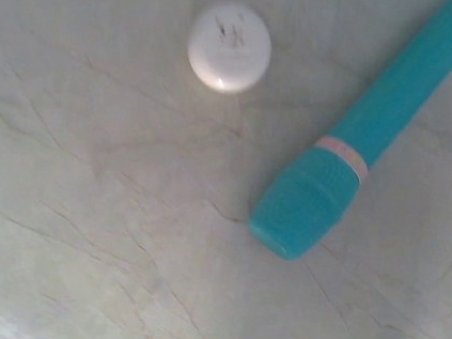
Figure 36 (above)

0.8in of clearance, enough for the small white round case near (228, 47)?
no
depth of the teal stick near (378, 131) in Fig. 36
9.6in
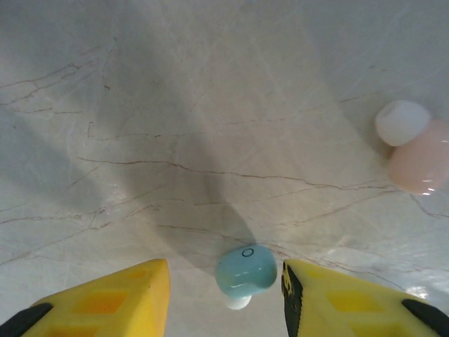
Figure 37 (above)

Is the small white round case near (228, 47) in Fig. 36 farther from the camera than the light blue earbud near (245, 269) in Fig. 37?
yes
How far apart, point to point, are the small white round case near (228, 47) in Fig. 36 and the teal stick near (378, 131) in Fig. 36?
3.9in
